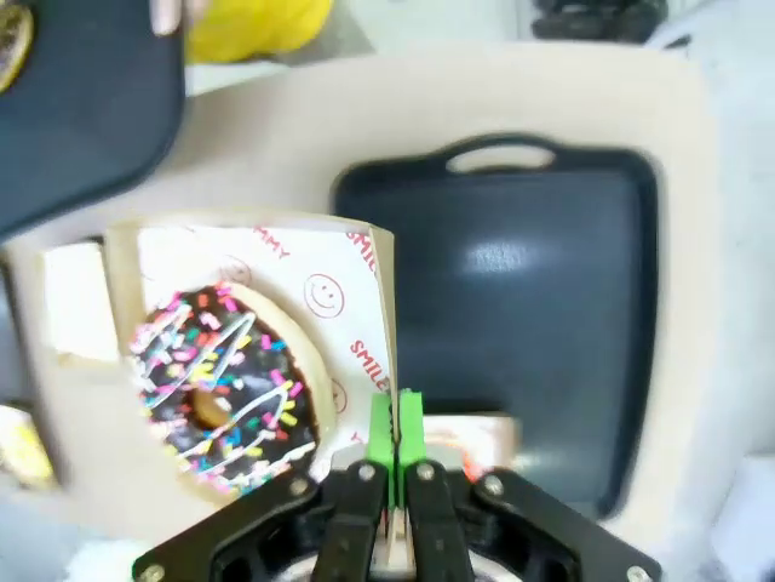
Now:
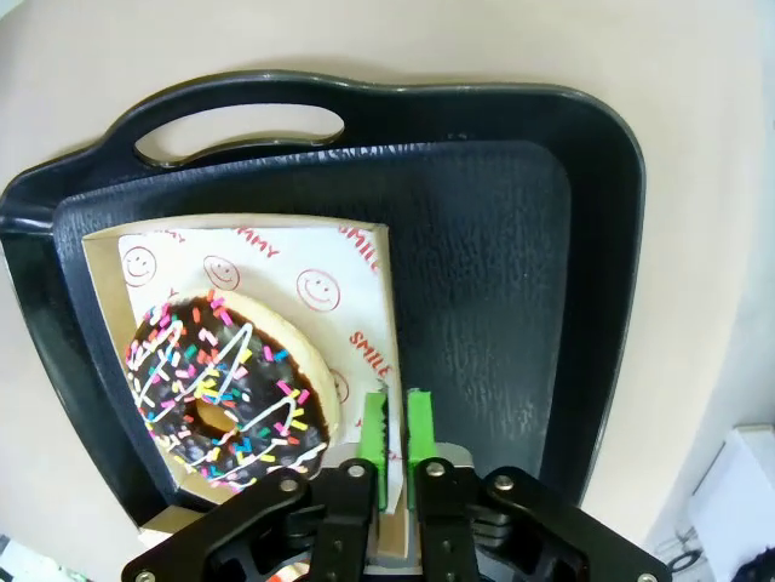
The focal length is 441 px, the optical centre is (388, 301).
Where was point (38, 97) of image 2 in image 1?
[348, 123]
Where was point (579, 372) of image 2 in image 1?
[641, 278]
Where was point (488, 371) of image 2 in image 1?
[599, 283]
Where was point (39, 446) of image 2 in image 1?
hidden
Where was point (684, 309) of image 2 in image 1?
[685, 251]
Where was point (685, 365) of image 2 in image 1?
[692, 284]
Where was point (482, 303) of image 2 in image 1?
[595, 246]
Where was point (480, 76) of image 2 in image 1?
[589, 145]
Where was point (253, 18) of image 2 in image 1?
[495, 110]
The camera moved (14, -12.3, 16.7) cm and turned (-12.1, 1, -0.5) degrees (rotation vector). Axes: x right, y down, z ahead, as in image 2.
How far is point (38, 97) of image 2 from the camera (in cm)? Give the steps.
Same point in image 1: (348, 123)
Lens distortion: too large to triangulate
Depth ≈ 15.5 cm
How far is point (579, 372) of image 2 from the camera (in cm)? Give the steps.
Same point in image 1: (641, 278)
Lens distortion: too large to triangulate
Depth ≈ 17.9 cm
